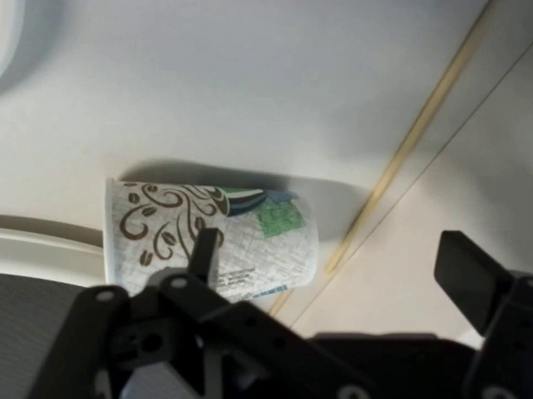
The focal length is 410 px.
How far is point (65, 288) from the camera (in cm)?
28.0
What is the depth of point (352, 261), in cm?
32.7
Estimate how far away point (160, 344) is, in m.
0.12
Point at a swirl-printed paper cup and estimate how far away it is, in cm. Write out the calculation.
Pixel: (157, 214)
Edge pixels: (104, 235), (316, 250)
Span in pixels = √((316 − 104)² + (250 − 235)²) = 213 px
Physical span ≈ 11.4 cm
Distance from the camera = focal length × physical span ÷ span in pixels = 410 × 11.4 ÷ 213 = 21.9 cm
